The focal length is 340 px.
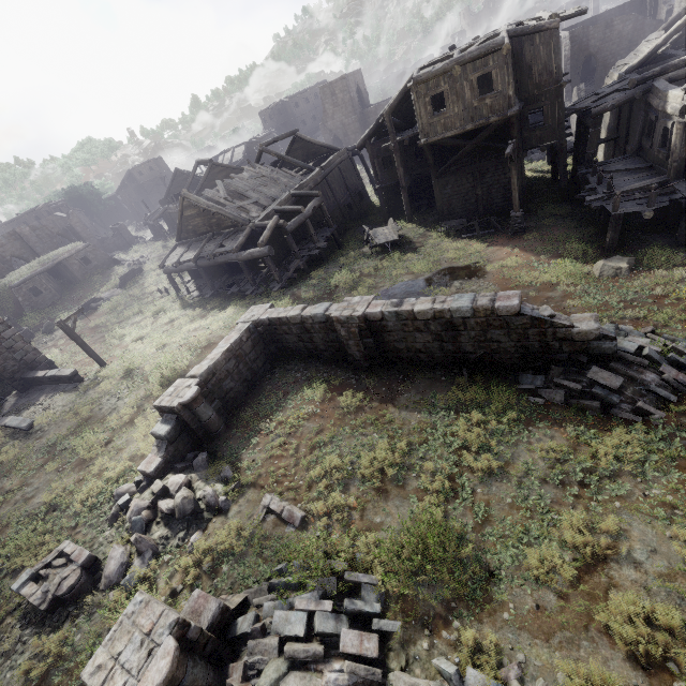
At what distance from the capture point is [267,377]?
14.5 m

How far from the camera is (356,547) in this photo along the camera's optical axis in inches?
308

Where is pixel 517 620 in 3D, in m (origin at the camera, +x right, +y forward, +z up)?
(3.00, 5.90, -4.77)

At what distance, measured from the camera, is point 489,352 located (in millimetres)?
10859

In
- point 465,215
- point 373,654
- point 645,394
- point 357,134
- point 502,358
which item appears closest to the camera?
point 373,654

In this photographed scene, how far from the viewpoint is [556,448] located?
8336 millimetres

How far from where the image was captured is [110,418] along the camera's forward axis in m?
14.7

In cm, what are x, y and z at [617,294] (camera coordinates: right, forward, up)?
(988, 1232, 175)

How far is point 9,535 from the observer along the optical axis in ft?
36.3

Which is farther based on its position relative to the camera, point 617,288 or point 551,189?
point 551,189

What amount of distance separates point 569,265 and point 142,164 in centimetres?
8463

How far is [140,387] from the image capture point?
15906mm

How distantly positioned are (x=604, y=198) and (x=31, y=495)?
2633 centimetres

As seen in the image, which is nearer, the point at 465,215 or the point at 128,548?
the point at 128,548

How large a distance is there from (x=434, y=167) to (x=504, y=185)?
4.55 meters

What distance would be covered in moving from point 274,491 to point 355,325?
5846mm

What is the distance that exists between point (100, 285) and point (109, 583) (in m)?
32.2

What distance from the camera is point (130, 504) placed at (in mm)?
10102

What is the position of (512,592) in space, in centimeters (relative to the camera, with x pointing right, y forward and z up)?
(310, 625, -454)

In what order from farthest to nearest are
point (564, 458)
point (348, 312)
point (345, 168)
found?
point (345, 168) → point (348, 312) → point (564, 458)

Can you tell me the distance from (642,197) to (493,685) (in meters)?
18.1

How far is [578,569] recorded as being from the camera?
20.4 feet

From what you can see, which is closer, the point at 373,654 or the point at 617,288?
the point at 373,654
